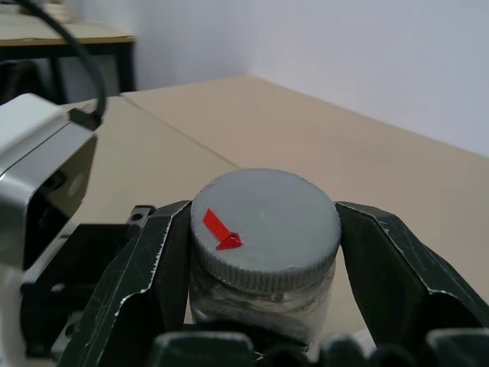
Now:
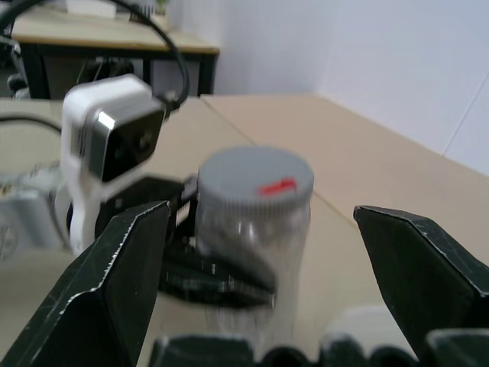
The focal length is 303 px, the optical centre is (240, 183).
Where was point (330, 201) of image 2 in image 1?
hidden
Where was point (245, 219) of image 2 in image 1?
moved
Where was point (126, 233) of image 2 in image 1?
on the gripper
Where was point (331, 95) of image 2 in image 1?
[264, 75]
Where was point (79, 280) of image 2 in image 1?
on the gripper
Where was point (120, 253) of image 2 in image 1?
on the gripper
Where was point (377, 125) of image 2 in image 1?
[315, 100]
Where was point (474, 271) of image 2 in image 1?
on the gripper
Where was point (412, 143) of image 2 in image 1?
[352, 114]
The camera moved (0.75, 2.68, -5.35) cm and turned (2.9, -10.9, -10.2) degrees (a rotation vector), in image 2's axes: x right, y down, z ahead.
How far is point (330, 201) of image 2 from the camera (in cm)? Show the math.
Same point in image 1: hidden, so can't triangulate
Estimated depth ~ 40.8 cm
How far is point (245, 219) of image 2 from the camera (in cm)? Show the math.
Same point in image 1: it moved, so can't triangulate
Estimated depth ~ 10.9 cm
